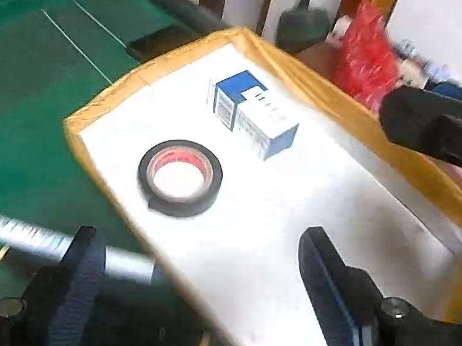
### Is the box near (x=241, y=101) wider than a width of 7.4 centimeters? Answer in JSON.
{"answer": false}

### Compared with 2 centimeters, is the black tape roll wider? Answer in JSON.
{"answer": true}

